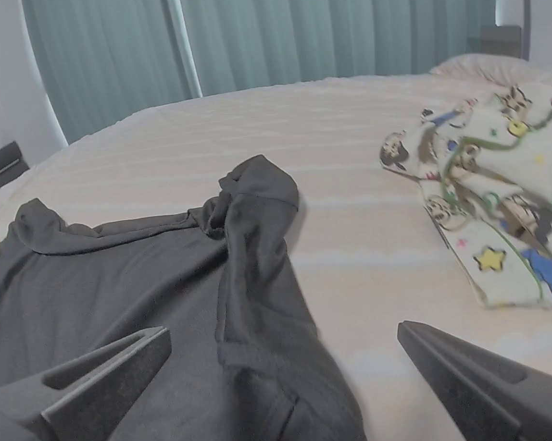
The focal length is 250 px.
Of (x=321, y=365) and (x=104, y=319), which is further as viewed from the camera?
(x=104, y=319)

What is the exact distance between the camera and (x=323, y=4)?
39.27 inches

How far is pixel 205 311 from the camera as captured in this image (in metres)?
0.159

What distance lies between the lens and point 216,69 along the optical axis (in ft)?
4.332

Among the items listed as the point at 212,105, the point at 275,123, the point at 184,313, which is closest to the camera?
the point at 184,313

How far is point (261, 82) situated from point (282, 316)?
1.474 m

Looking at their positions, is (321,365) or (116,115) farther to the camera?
(116,115)

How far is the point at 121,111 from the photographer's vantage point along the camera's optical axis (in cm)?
160.9

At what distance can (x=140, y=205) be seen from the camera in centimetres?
30.1

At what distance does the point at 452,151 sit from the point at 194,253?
24.4 cm

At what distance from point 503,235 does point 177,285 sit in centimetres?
24.4

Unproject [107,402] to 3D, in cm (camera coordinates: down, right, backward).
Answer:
(5.1, -4.6, -5.1)

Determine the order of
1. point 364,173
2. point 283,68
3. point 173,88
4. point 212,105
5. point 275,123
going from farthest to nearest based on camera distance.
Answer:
point 173,88, point 283,68, point 212,105, point 275,123, point 364,173

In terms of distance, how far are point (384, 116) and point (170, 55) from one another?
1479 mm

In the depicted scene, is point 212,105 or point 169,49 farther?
point 169,49

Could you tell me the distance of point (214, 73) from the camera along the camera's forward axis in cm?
134.0

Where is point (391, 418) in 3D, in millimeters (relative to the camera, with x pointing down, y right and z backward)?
(95, 55, -95)

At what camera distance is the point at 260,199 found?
22.0 cm

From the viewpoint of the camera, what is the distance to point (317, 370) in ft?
0.358

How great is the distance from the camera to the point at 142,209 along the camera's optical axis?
0.291 metres

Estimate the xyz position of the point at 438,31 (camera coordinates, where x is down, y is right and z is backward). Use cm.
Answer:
(-101.3, 89.0, -98.0)

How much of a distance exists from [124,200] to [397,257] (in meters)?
0.348

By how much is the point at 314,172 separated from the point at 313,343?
0.211 metres
